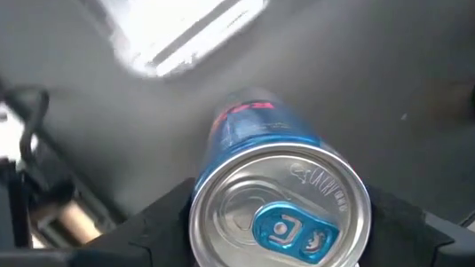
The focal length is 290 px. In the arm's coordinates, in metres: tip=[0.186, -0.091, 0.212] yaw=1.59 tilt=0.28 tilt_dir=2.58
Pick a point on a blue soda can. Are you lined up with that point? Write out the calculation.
Blue soda can: at (263, 134)
Where the gripper would land: (270, 192)
Offset right in the picture: about -0.008 m
Offset up in the picture: about 0.024 m
Picture right, in the arm's axes = (cos(yaw), sin(yaw)) = (cos(1.59), sin(1.59)) = (-0.019, 1.000)
Picture up, in the arm's axes = (-sin(yaw), cos(yaw)) = (-1.000, -0.019)
Move = offset right * picture right + offset up * picture up = -0.008 * (-0.019, 1.000) + 0.024 * (-1.000, -0.019) = (-0.024, -0.008) m
Target = tip + move = (0.186, -0.091) + (-0.024, -0.008) = (0.162, -0.099) m
Length of the move = sqrt((-0.024)^2 + (-0.008)^2) = 0.025 m
Lined up (within 0.02 m)? 0.025 >= 0.02, so no
